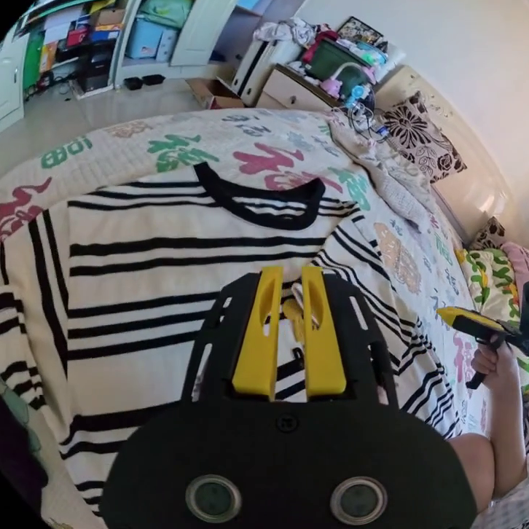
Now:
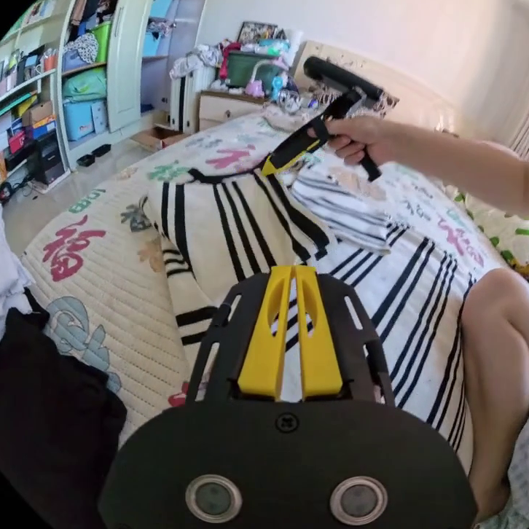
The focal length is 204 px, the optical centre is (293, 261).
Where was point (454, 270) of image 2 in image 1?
[446, 407]
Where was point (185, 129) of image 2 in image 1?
[244, 95]
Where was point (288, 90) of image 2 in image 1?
[364, 105]
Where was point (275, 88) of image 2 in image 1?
[352, 96]
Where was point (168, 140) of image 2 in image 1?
[220, 100]
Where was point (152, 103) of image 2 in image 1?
[225, 55]
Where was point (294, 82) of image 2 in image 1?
[373, 99]
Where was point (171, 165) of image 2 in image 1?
[189, 140]
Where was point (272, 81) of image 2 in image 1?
[352, 87]
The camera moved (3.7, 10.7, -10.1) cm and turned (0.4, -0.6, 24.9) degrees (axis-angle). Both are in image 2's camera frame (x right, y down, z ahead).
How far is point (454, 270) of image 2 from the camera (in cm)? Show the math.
Same point in image 1: (446, 407)
Lens distortion: too large to triangulate
Depth by eye: about 34.9 cm
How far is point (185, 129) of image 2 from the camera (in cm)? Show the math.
Same point in image 1: (244, 95)
Lens distortion: too large to triangulate
Depth by eye: about 125.6 cm
